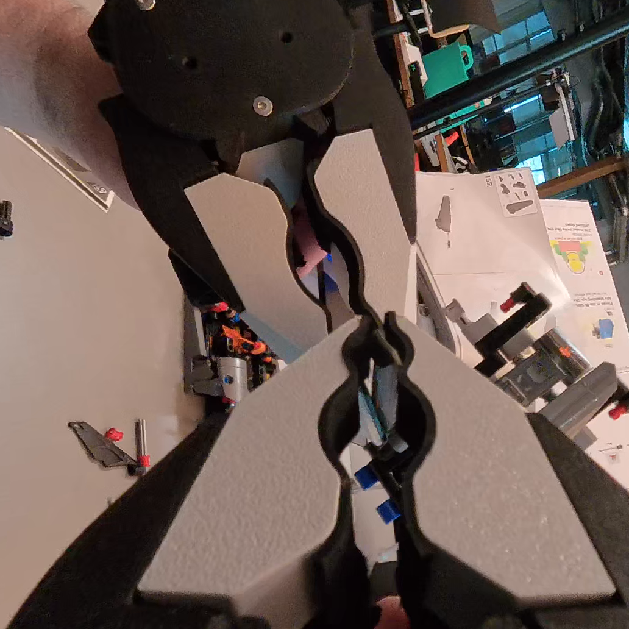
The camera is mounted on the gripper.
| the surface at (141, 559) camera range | 68 millimeters |
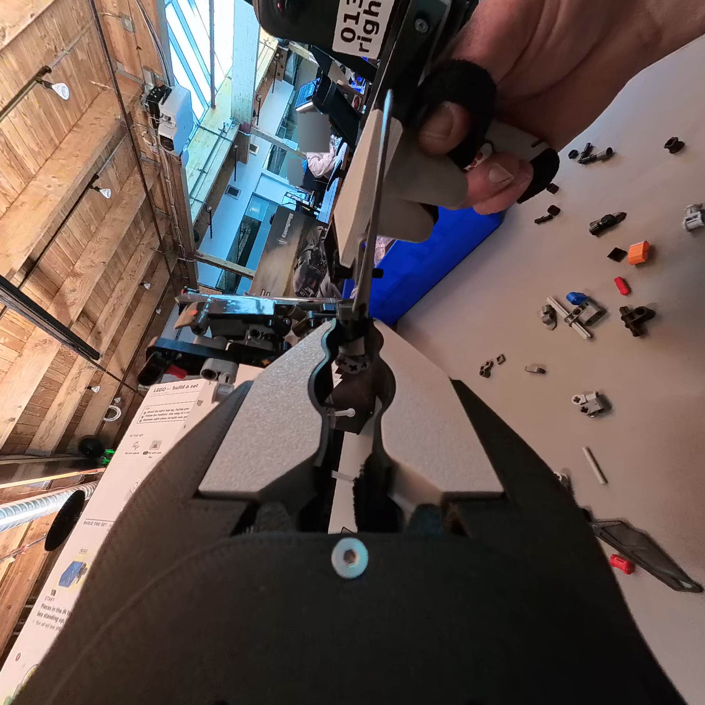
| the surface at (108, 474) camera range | 421 millimeters |
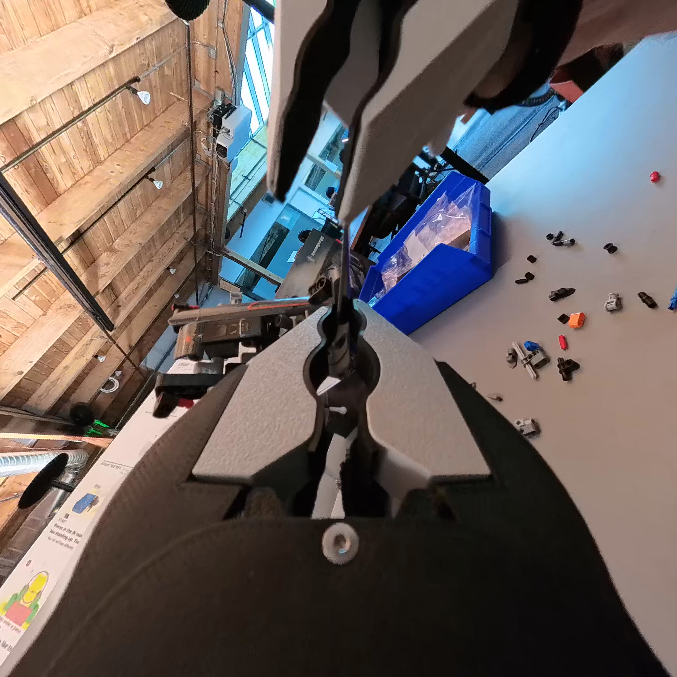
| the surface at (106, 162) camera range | 3419 millimeters |
